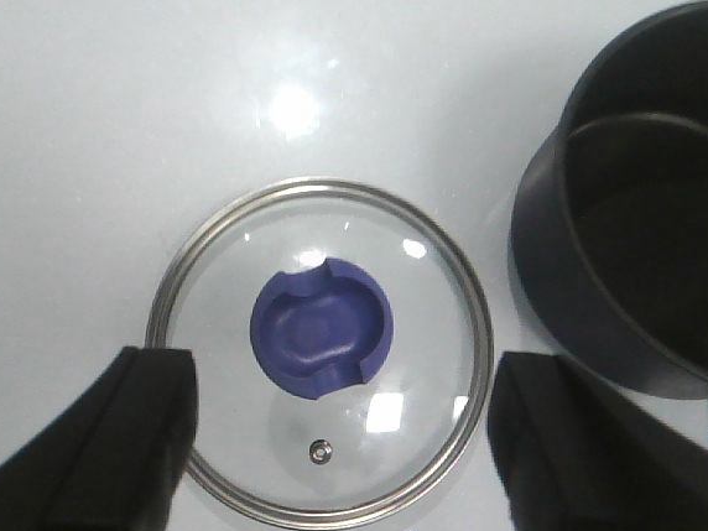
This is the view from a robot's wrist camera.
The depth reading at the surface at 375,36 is 35.6 cm.
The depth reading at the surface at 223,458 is 29.5 cm.
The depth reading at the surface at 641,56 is 27.9 cm.
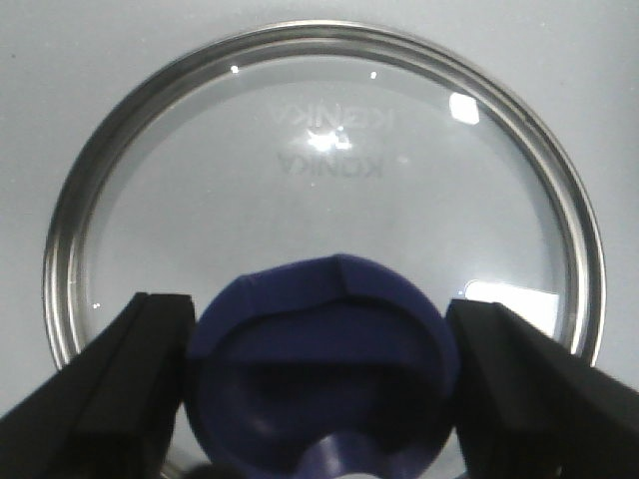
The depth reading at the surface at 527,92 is 15.8 cm.
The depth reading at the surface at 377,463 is 8.6 cm.
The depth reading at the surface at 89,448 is 7.0 cm.
